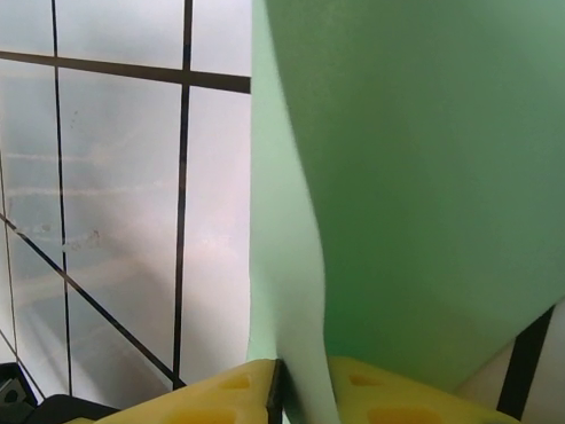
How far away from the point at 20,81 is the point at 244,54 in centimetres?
17.8

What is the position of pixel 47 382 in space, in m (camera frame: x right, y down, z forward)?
(-0.141, 0.102, 0.271)

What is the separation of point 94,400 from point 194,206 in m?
0.141

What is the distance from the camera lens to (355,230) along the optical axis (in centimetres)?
8.4

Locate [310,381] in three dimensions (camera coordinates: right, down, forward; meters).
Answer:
(0.005, 0.030, 0.079)

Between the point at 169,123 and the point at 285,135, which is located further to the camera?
the point at 169,123

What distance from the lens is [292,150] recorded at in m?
0.092

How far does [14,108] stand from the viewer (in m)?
0.244

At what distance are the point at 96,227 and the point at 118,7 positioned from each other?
8.6 cm

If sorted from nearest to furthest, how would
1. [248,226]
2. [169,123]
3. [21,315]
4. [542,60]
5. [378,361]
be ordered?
[542,60]
[378,361]
[248,226]
[169,123]
[21,315]

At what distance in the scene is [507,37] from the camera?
62 mm

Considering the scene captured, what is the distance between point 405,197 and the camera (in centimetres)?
7.7

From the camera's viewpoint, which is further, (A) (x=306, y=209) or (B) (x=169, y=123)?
(B) (x=169, y=123)

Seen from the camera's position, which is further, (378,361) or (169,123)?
(169,123)

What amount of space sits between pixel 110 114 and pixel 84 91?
0.96 inches

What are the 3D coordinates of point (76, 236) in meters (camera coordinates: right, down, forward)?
(-0.093, 0.011, 0.204)

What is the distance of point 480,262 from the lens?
7.0 centimetres

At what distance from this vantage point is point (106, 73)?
6.40 inches

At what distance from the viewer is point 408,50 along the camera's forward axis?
0.073m

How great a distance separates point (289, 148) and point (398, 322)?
0.040m

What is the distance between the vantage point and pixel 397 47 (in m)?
0.074

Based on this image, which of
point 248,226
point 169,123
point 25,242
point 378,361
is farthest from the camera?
point 25,242

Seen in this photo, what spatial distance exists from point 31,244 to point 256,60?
0.689 feet
